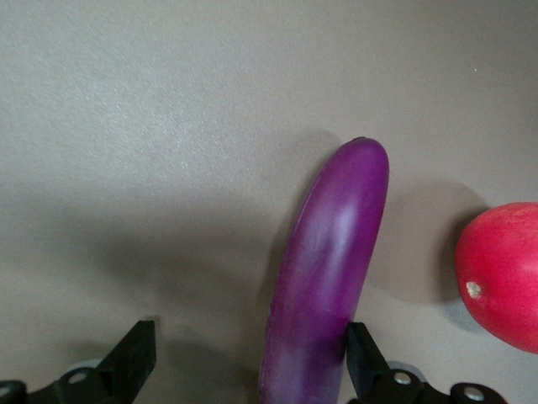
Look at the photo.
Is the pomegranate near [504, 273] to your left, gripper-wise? no
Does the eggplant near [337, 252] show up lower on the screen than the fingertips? No.
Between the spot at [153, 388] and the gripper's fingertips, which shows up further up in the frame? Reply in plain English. In the frame, the gripper's fingertips appear further up.
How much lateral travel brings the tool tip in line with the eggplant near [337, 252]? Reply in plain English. To be in line with the eggplant near [337, 252], the fingertips should slide 3.8 cm right.
